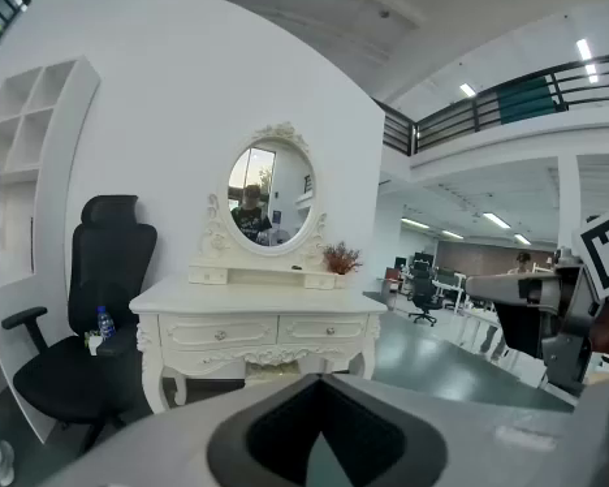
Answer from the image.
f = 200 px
- How far away does the spot at pixel [365, 373] sit from the point where this was shot in inches?
- 30.8 in
- How far is the spot at pixel [480, 340] away from the spot at pixel [463, 391] in inches?
- 66.5 in
- Is the distance from the camera to the spot at pixel [389, 358] smaller than the distance from the camera to the spot at pixel [283, 248]? Write 1 for yes and 0 for no.
- 0
- Estimate the real-world distance between the spot at pixel [428, 193] and the spot at pixel [365, 373]. Report lengths in inches.
- 149.8 in
